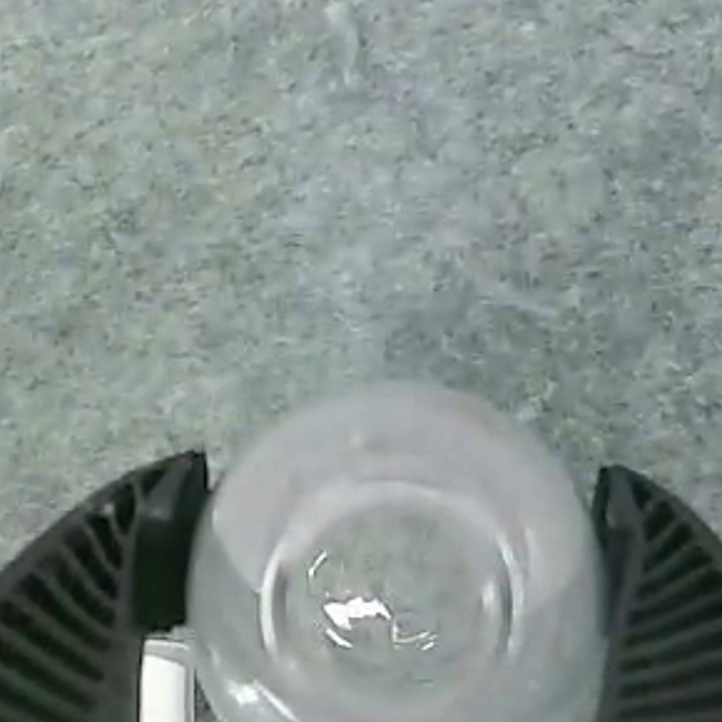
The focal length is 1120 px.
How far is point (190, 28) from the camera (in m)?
0.337
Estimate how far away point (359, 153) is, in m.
0.302
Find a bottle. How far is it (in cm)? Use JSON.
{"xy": [397, 561], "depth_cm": 12.0}
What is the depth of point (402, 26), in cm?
32.0
